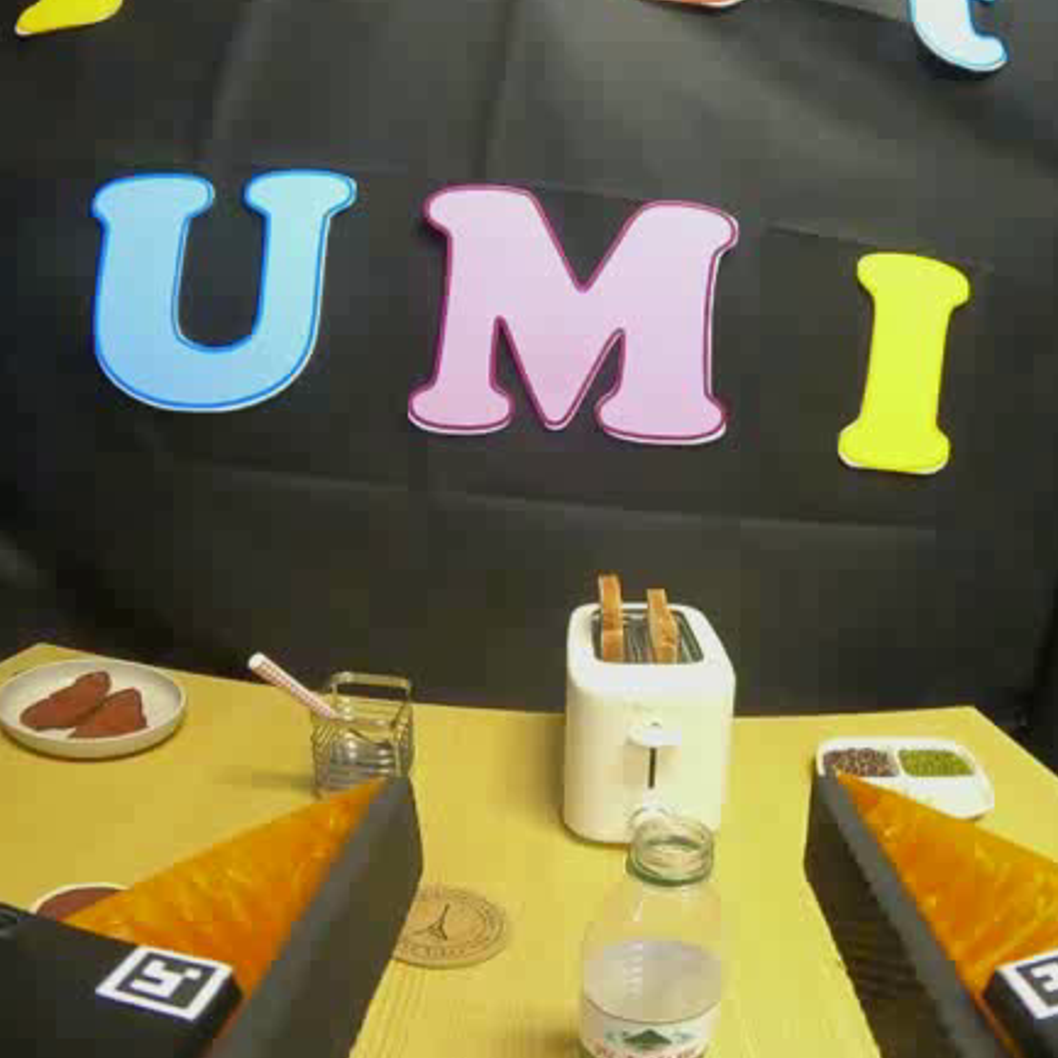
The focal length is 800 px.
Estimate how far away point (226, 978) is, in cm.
6.5
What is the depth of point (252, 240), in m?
0.785
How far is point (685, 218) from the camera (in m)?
0.853
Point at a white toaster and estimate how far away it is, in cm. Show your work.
Position in the image: (653, 709)
Endpoints: (565, 719), (729, 727)
Span in the image = sqrt((729 - 565)^2 + (727 - 719)^2) = 164 px
True span ≈ 11.5 cm
Distance = focal length * true span / span in the image = 800 * 11.5 / 164 = 56.1 cm
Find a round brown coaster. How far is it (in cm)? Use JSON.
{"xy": [458, 917], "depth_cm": 43.2}
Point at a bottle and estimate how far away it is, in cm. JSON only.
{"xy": [653, 949], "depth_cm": 24.4}
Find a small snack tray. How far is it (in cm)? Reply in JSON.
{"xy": [902, 753], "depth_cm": 68.9}
